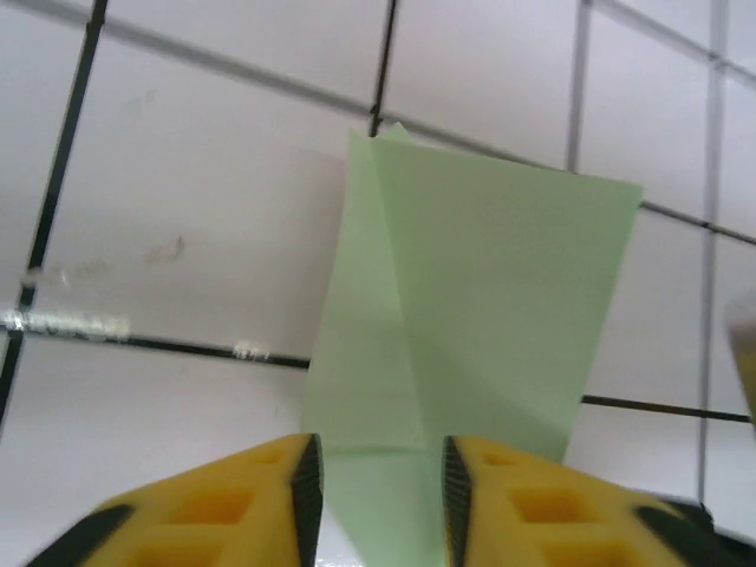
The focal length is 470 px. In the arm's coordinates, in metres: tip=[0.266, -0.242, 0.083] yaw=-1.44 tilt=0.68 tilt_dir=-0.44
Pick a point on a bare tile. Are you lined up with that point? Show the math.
Bare tile: pixel (644, 121)
Where the gripper would land if it went straight down: (294, 402)
Error right in the image ~ 0.181 m
Error up in the image ~ 0.134 m
Image right, in the arm's axes = (cos(yaw), sin(yaw)) = (cos(-1.44), sin(-1.44)) = (0.130, -0.991)
Image up, in the arm's axes = (-sin(yaw), cos(yaw)) = (0.991, 0.130)
Move = error right * image right + error up * image up = 0.181 * (0.130, -0.991) + 0.134 * (0.991, 0.130) = (0.156, -0.162) m
Target = tip + move = (0.266, -0.242) + (0.156, -0.162) = (0.422, -0.404) m
Length of the move = sqrt(0.156**2 + (-0.162)**2) = 0.225 m
Lined up (within 0.02 m)? 0.225 >= 0.02, so no
